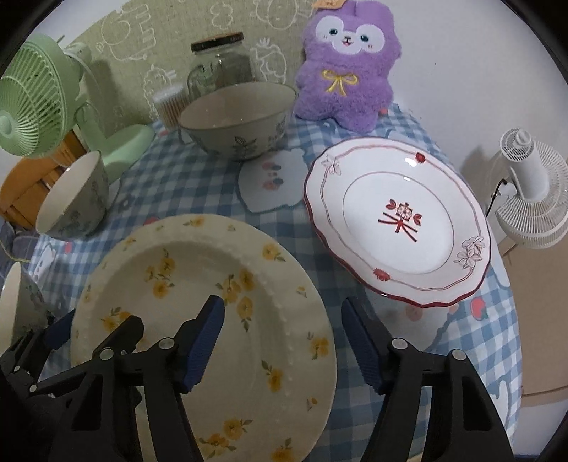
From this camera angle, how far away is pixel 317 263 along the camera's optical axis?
6.50 inches

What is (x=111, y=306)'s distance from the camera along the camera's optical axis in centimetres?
13.3

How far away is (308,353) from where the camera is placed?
10.4 centimetres

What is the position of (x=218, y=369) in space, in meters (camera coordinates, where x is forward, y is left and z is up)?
(0.123, 0.042, -0.083)

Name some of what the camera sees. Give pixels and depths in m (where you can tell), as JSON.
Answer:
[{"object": "purple plush toy", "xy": [348, 64], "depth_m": 0.187}, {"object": "white fan", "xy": [533, 192]}]

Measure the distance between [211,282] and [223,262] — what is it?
0.062 ft

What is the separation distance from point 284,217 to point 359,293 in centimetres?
8.9

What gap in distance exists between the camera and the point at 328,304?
5.85 inches

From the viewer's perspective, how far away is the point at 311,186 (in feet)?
0.541

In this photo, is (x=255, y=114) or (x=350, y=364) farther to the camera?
(x=255, y=114)

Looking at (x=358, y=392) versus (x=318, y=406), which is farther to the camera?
(x=358, y=392)

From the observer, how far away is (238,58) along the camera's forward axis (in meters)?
0.205

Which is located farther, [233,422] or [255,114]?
[255,114]

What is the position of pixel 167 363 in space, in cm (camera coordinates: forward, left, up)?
(6.4, 4.3, -4.4)

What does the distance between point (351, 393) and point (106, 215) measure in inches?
12.65

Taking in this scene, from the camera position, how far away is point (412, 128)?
26.2 cm

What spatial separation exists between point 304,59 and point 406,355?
1.303ft

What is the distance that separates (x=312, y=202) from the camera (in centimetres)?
15.6
